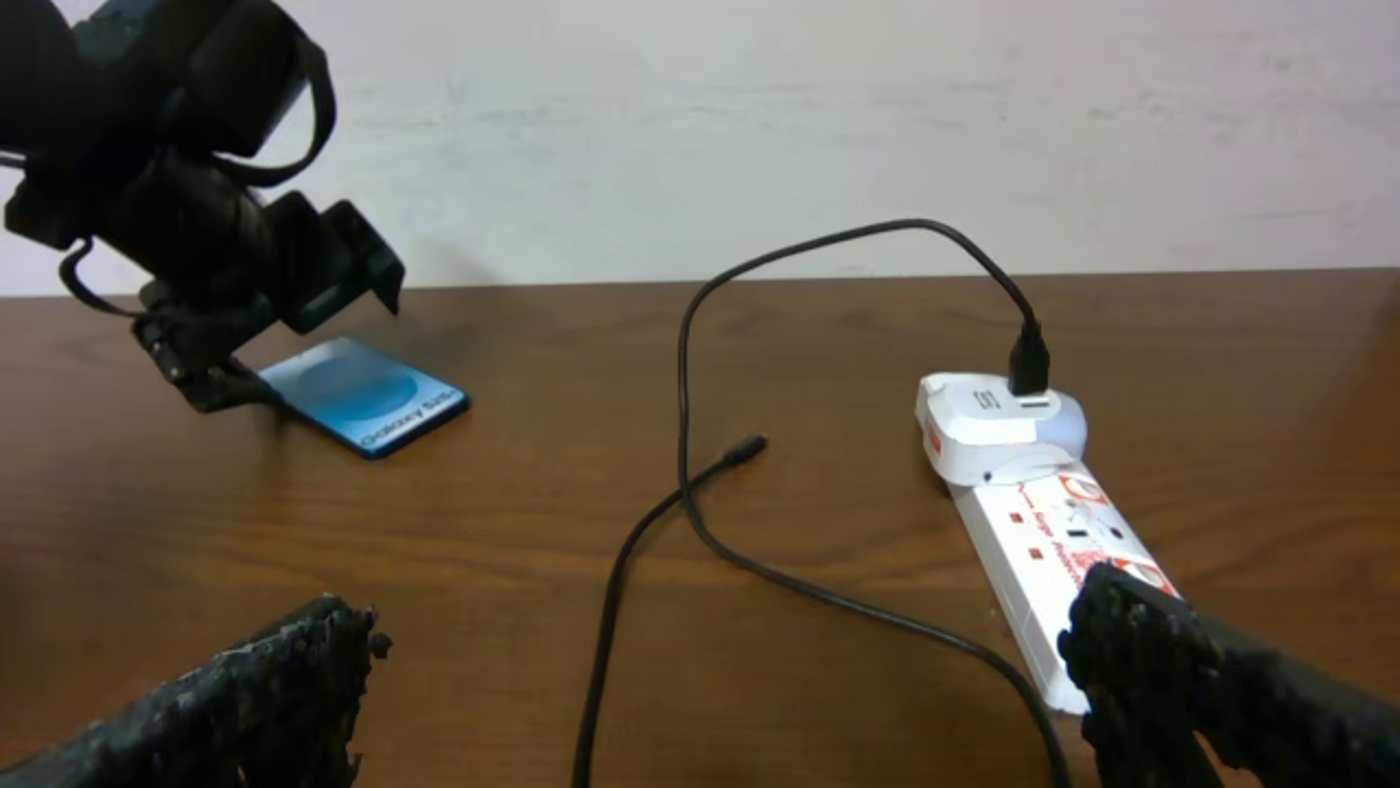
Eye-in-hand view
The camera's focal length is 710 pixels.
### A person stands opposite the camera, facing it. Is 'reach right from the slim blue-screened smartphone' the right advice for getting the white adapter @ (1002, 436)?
no

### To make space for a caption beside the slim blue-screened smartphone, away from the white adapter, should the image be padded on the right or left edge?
left

